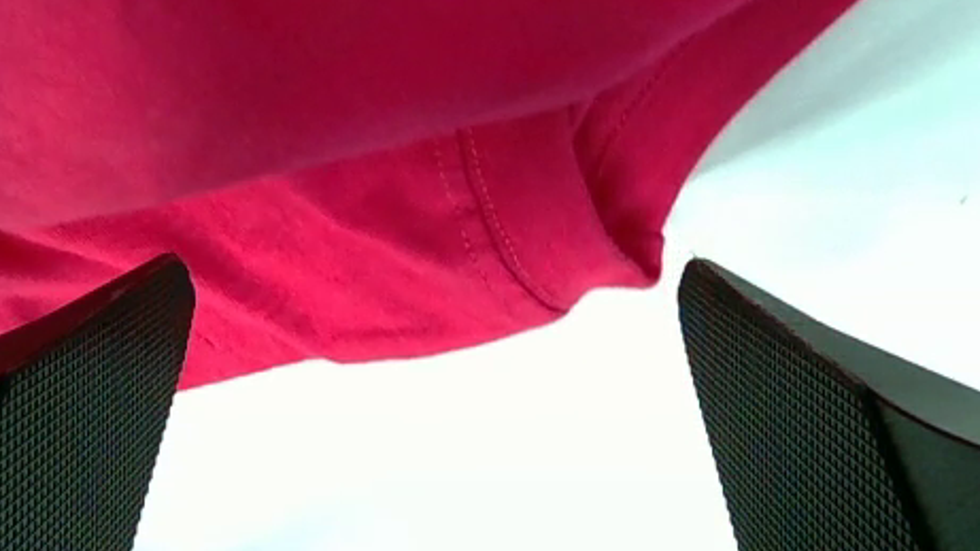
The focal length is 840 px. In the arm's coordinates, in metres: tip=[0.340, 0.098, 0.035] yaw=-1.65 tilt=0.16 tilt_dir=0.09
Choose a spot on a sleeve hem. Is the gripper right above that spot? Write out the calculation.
Sleeve hem: pixel (507, 220)
Where the gripper would land: (432, 219)
Error right in the image ≈ 0.014 m
Error up in the image ≈ 0.002 m
Image right, in the arm's axes = (cos(yaw), sin(yaw)) = (cos(-1.65), sin(-1.65)) = (-0.079, -0.997)
Image up, in the arm's axes = (-sin(yaw), cos(yaw)) = (0.997, -0.079)
Move = error right × image right + error up × image up = 0.014 × (-0.079, -0.997) + 0.002 × (0.997, -0.079) = (0.001, -0.014) m
Goal = tip + move = (0.340, 0.098) + (0.001, -0.014) = (0.341, 0.084) m
Distance to move = √(0.001² + (-0.014)²) = 0.014 m
Lined up (within 0.02 m)? 0.014 < 0.02, so yes
